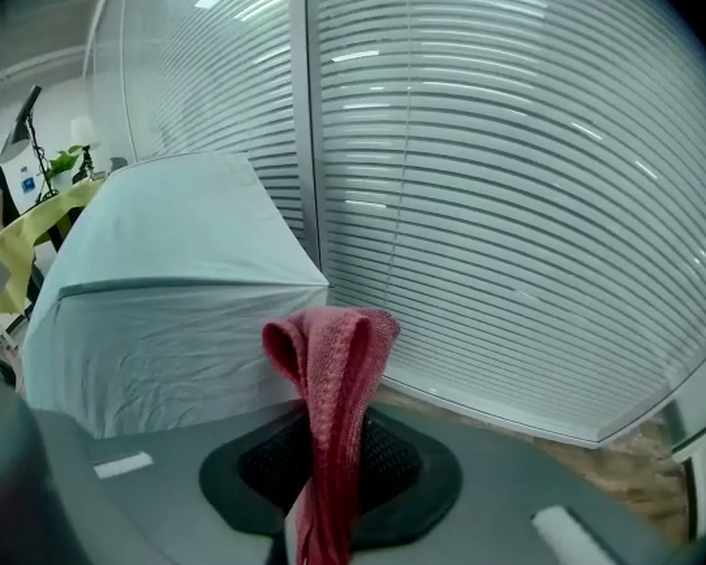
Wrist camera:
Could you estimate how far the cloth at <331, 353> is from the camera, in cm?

It's roughly 8.0 cm from the lens.

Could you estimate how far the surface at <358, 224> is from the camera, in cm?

It's roughly 39.1 cm from the lens.

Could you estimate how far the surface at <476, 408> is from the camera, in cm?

It's roughly 50.0 cm from the lens.

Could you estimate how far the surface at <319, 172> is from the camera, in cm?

It's roughly 35.8 cm from the lens.

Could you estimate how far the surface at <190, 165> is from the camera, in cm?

It's roughly 21.5 cm from the lens.

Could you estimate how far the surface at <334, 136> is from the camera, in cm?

It's roughly 31.3 cm from the lens.

